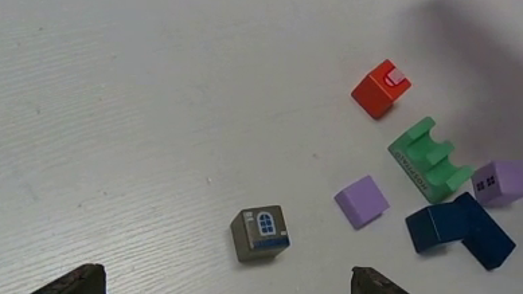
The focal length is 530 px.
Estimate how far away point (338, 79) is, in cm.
44.5
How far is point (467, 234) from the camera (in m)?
0.398
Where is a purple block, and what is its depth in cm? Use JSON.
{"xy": [363, 203], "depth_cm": 39.6}
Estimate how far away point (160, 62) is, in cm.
40.1
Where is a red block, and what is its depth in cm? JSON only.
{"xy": [383, 85], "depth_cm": 41.9}
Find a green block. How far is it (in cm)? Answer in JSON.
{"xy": [422, 156], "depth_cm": 42.2}
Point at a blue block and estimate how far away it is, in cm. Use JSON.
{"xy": [488, 243], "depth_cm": 41.8}
